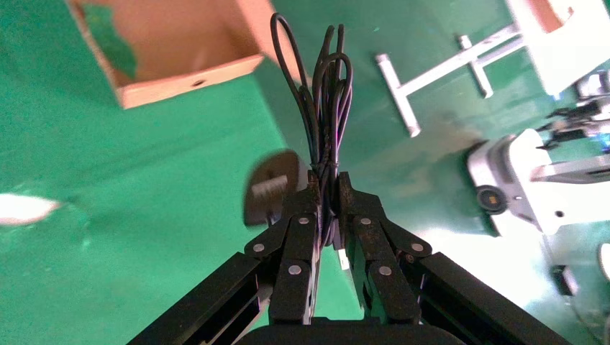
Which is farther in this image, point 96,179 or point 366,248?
point 96,179

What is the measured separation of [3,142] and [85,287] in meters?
0.166

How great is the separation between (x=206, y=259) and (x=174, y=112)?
0.617 feet

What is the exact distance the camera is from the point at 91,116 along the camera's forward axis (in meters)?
0.350

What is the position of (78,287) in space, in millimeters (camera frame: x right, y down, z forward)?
(-232, 113, 314)

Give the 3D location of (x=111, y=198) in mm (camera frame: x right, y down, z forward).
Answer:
(-216, 24, 344)

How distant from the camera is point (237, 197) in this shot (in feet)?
1.357

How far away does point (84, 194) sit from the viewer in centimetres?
33.2

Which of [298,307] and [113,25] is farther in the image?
[113,25]

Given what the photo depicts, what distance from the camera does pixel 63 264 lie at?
0.312 meters

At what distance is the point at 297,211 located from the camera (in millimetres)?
121

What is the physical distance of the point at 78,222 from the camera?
32.5cm

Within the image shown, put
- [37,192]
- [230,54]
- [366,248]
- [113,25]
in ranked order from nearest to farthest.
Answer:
[366,248] < [37,192] < [113,25] < [230,54]

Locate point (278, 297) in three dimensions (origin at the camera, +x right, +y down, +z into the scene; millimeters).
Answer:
(-7, 31, 80)

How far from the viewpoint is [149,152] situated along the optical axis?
1.220 feet

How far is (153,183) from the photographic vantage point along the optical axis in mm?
367

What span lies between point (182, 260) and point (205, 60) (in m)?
0.266

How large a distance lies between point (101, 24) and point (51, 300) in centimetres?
31.1

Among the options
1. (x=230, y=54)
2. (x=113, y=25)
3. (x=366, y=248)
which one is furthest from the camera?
(x=230, y=54)

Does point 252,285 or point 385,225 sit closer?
point 252,285

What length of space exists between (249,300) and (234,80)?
0.403 metres

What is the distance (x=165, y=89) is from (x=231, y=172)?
12.7cm

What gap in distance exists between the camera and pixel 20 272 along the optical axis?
296 mm
